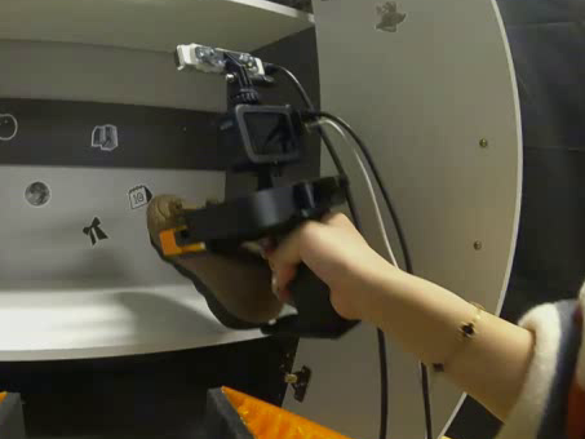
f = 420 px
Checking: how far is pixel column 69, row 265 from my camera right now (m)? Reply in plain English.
In camera coordinates, pixel column 69, row 265 has a depth of 0.595 m.
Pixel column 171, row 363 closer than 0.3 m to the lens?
Nope.
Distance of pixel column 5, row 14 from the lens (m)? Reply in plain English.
Pixel column 5, row 14 has a depth from the camera of 0.391 m.
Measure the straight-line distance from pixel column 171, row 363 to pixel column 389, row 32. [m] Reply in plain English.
The Euclidean distance from pixel column 171, row 363 to pixel column 389, row 32 measures 0.698 m.
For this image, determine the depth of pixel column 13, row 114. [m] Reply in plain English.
The camera is separated from pixel column 13, row 114 by 0.508 m.
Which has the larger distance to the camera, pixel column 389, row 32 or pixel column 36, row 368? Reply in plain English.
Seen from the camera, of pixel column 389, row 32 and pixel column 36, row 368 the further one is pixel column 36, row 368.
